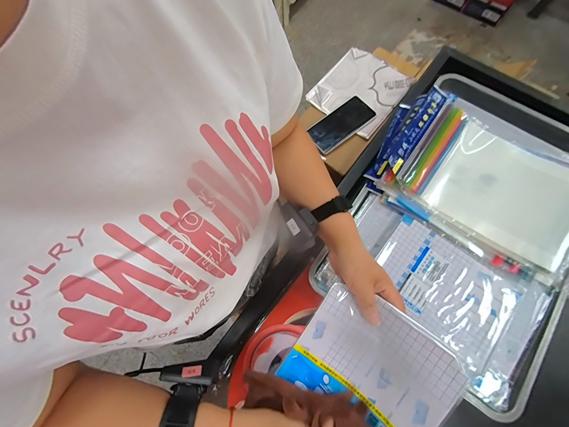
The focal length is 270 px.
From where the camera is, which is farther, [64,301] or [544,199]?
[544,199]

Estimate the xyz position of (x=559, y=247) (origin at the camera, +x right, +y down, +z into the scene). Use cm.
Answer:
(47.6, 5.9, 45.9)

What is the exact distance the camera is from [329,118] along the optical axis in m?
0.602

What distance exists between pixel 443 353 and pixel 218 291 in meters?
0.270

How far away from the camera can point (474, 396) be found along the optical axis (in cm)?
42.0

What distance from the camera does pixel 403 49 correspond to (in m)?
1.666

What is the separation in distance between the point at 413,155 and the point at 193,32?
448 millimetres

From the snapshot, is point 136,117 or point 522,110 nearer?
point 136,117

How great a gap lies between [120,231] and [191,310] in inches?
4.29

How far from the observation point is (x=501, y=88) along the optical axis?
23.79 inches

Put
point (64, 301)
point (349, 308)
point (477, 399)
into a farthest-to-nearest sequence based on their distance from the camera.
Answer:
point (477, 399) → point (349, 308) → point (64, 301)

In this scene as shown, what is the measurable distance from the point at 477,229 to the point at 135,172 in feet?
1.824

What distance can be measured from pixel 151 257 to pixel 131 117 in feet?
0.320

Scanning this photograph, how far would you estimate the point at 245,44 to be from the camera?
19.7 centimetres

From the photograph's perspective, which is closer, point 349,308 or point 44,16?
point 44,16

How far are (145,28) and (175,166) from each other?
0.268 ft

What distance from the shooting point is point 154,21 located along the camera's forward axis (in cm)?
15.5

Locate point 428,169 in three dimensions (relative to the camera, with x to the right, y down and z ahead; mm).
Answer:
(278, -85, 514)

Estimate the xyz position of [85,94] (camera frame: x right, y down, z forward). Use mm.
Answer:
(-105, -62, 140)

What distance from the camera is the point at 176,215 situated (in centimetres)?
20.4

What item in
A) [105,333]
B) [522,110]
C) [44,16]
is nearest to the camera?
[44,16]

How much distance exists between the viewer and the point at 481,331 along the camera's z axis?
44.7cm

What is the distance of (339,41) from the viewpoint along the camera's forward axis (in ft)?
5.441
